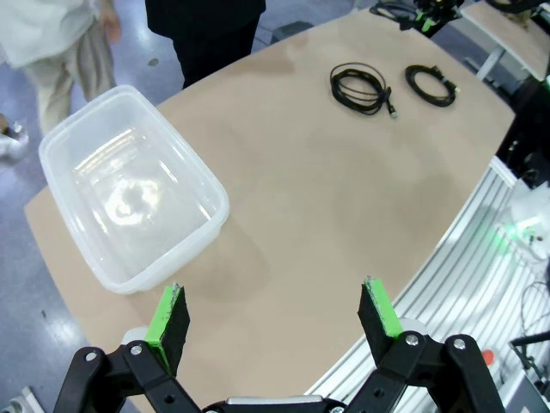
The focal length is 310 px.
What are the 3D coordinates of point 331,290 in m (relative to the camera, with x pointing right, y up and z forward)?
(0.092, -0.127, 0.488)

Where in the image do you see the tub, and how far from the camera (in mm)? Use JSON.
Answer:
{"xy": [129, 189], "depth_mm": 518}

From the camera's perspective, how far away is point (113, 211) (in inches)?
19.69

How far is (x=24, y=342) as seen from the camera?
43.79 inches

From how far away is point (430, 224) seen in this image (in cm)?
55.2

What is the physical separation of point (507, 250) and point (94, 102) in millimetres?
1056

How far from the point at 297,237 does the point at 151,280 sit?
245mm

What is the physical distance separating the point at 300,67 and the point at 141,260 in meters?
0.552

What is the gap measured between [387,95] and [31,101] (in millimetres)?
2389

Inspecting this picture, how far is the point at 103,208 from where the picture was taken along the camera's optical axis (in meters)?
0.500

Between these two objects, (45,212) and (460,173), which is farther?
(460,173)

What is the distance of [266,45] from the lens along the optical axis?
6.558 feet

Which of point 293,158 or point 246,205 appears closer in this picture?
point 246,205

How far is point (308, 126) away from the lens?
0.619 m

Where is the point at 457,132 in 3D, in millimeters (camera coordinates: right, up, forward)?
(453, 196, 662)

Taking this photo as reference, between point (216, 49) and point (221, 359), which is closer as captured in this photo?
point (221, 359)

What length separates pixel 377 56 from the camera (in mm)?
745

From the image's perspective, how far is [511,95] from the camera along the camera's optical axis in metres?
2.127
